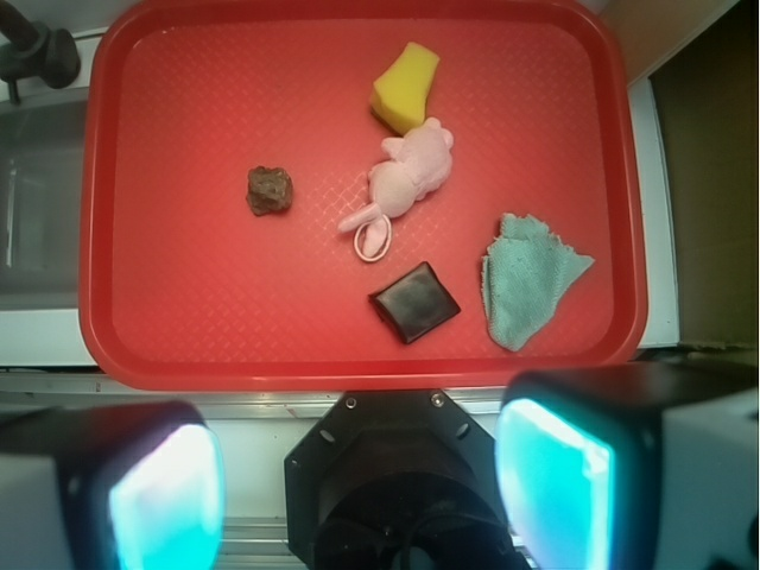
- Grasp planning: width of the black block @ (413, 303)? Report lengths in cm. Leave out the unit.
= 4.5
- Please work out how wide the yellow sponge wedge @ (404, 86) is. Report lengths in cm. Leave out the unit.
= 3.5
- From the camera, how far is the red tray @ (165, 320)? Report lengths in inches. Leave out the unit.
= 11.1
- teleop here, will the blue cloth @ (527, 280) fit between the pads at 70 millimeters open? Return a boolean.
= true
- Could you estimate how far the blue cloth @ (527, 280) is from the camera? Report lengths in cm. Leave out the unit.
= 26.3
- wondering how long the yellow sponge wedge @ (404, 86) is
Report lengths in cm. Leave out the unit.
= 5.8
